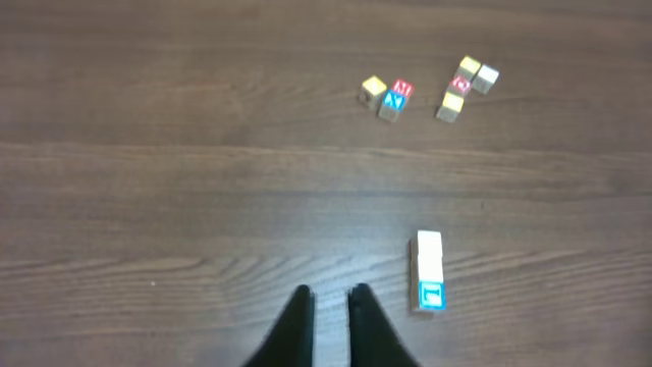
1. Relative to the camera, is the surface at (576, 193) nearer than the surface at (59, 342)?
Nope.
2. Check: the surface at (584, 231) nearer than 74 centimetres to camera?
Yep.
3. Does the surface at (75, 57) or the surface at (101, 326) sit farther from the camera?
The surface at (75, 57).
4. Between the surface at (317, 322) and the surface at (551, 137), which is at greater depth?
The surface at (551, 137).
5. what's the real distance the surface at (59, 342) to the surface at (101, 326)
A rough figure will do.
4 centimetres.
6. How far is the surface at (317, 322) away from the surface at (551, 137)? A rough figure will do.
48 centimetres.
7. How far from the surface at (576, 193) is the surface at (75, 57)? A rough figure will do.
81 centimetres.
